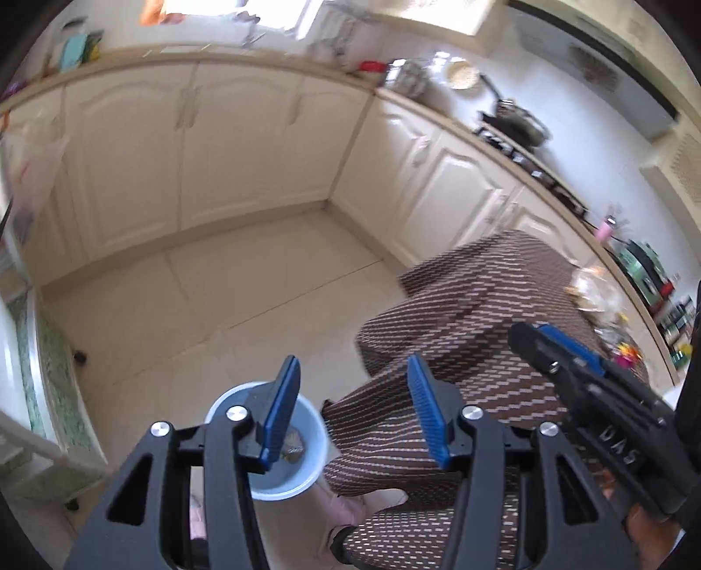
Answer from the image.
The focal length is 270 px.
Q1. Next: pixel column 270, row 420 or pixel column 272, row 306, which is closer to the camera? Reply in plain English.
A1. Closer: pixel column 270, row 420

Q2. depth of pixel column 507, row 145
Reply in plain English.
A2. The depth is 957 millimeters.

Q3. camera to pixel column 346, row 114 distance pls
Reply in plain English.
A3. I'd estimate 1069 millimeters.

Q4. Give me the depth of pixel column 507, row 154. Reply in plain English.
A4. That's 966 millimeters.

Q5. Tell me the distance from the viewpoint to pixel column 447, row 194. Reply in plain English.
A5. About 1043 millimeters from the camera.

